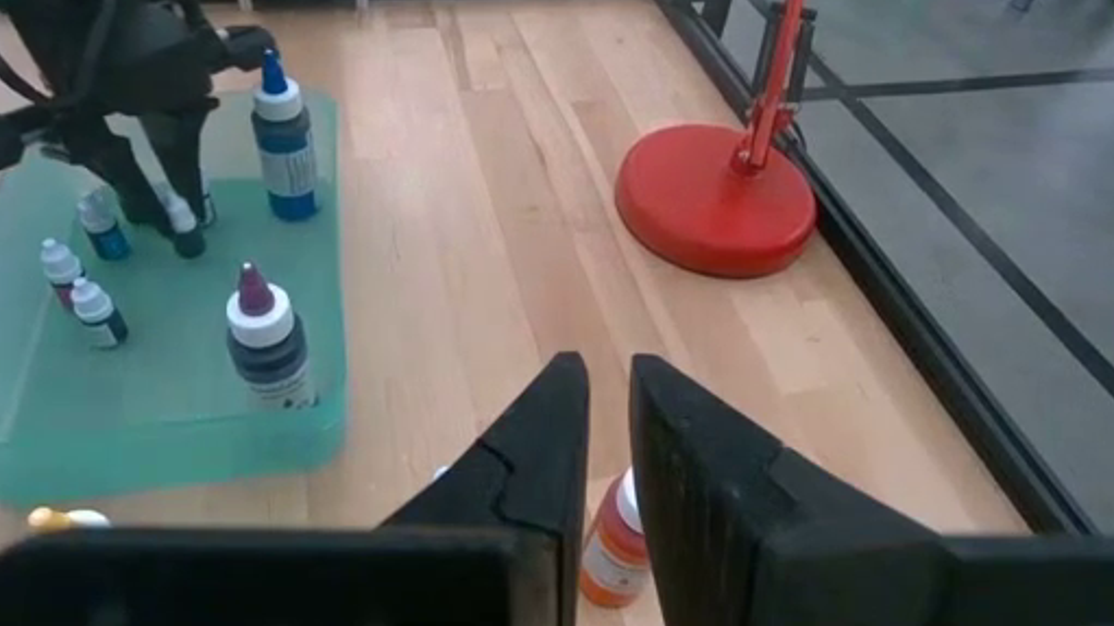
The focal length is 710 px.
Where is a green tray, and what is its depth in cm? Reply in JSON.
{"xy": [64, 437], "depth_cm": 29.5}
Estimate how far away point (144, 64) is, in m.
0.343
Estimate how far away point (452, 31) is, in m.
0.675
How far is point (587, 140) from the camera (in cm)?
58.3
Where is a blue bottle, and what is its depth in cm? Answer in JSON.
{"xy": [282, 114], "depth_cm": 42.2}
